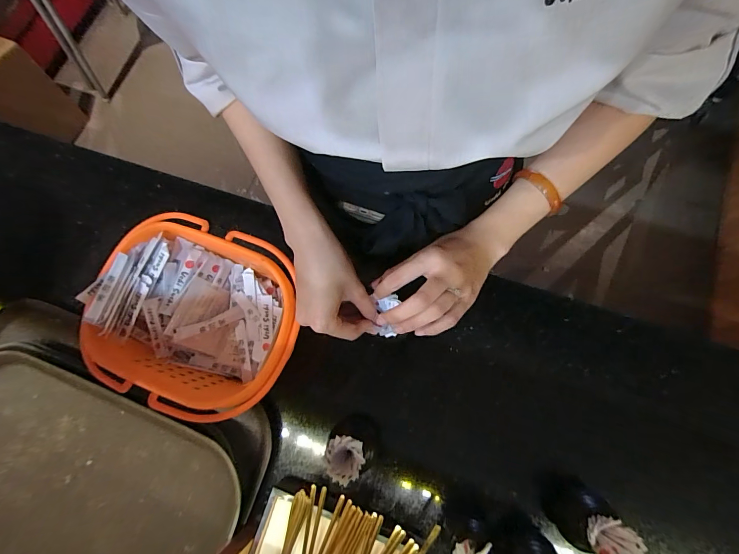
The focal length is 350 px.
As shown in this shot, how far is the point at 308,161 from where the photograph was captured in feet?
1.24

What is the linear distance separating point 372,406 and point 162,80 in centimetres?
167.6

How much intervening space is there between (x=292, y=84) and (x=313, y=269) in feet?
0.52

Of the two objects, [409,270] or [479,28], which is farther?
[409,270]

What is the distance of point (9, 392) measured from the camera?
0.42 m

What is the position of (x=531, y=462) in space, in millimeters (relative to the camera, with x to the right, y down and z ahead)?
(188, 215, 409)

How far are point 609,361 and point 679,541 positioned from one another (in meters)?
0.19

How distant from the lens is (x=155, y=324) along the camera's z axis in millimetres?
390

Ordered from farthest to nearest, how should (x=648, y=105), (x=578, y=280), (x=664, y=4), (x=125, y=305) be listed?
(x=578, y=280) > (x=125, y=305) > (x=648, y=105) > (x=664, y=4)

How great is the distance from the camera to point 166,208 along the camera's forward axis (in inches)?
20.71

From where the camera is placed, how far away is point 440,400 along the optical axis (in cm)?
43.1

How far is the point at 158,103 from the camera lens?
4.819ft

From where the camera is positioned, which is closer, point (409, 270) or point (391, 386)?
point (409, 270)

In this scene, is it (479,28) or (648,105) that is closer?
(479,28)

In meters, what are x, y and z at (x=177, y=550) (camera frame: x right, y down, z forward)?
(-0.199, 0.285, 0.366)

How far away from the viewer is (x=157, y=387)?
352 mm

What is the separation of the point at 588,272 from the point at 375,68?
4.218ft

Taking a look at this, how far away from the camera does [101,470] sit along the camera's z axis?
0.39 metres

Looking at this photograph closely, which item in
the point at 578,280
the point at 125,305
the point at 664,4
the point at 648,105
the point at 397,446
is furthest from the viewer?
the point at 578,280

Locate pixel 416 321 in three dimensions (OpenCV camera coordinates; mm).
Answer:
(42, 40, 317)

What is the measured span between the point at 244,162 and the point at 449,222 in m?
1.28

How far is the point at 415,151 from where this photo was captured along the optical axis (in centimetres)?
24.7

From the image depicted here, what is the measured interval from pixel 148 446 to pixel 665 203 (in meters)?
1.65
